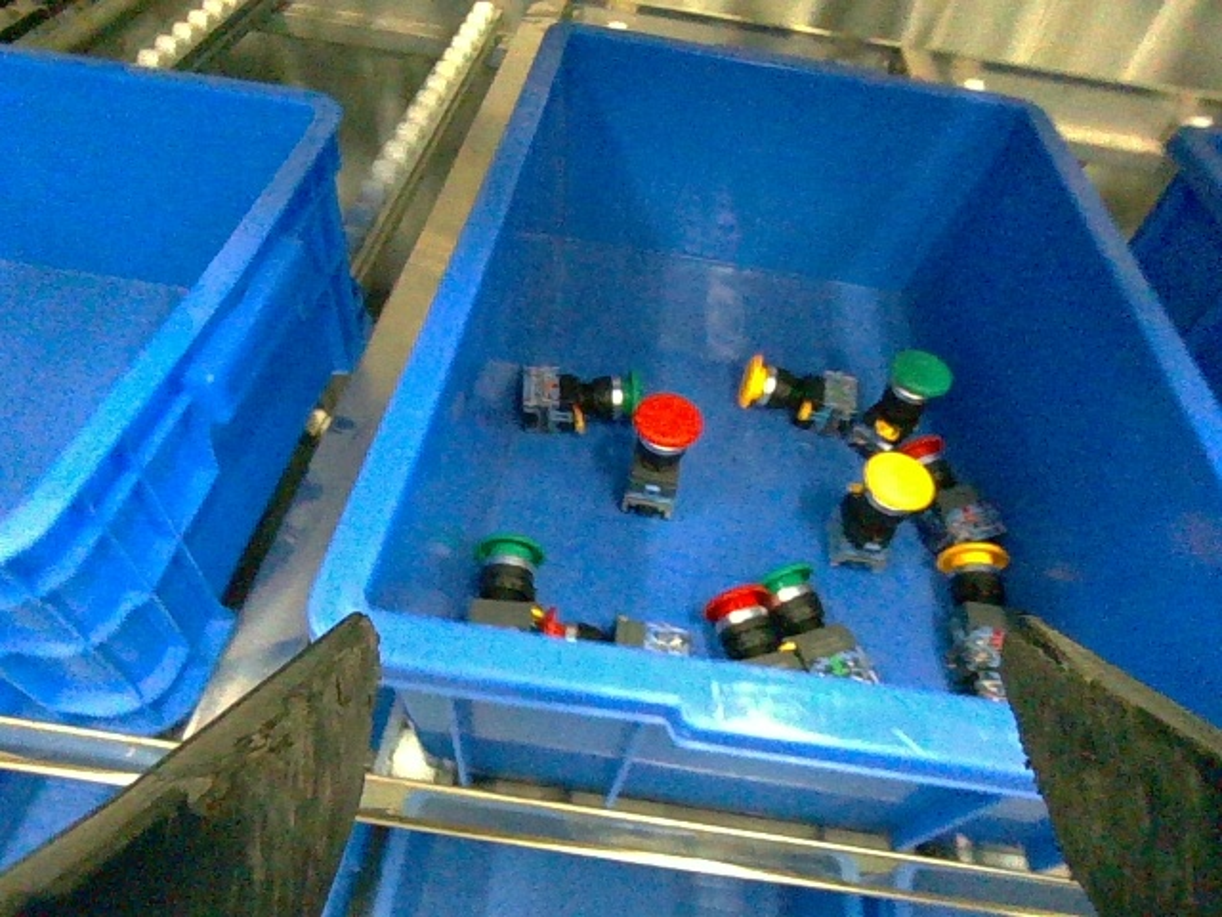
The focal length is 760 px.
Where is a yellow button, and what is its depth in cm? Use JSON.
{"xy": [898, 484], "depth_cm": 41.4}
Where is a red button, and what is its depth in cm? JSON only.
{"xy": [667, 423], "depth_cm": 42.5}
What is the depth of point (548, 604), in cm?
41.9
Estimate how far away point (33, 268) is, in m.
0.551
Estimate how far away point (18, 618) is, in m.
0.258
